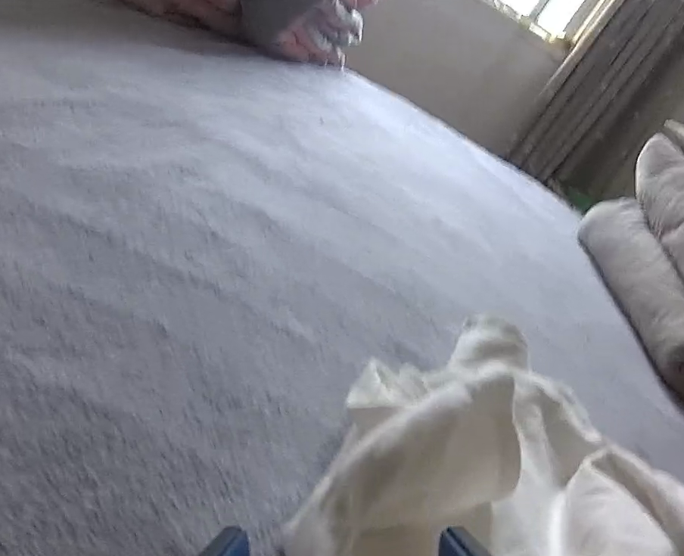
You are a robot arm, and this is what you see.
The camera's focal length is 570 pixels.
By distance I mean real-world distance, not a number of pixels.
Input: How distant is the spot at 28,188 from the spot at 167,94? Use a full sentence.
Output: In the real scene, the spot at 167,94 and the spot at 28,188 are separated by 0.309 m, point to point.
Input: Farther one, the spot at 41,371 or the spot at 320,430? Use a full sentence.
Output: Between the spot at 41,371 and the spot at 320,430, the more distant from the lens is the spot at 320,430.
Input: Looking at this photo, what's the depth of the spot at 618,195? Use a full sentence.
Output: The distance between the lens and the spot at 618,195 is 2.226 m.
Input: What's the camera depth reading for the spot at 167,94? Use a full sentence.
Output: The distance between the lens and the spot at 167,94 is 0.582 m.
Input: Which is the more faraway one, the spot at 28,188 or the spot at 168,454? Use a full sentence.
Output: When the spot at 28,188 and the spot at 168,454 are compared by camera distance, the farther is the spot at 28,188.
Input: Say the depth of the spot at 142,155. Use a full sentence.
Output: The spot at 142,155 appears at a camera distance of 0.421 m.
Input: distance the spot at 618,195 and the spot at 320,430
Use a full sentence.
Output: A straight line from the spot at 618,195 to the spot at 320,430 would be 2.342 m long.
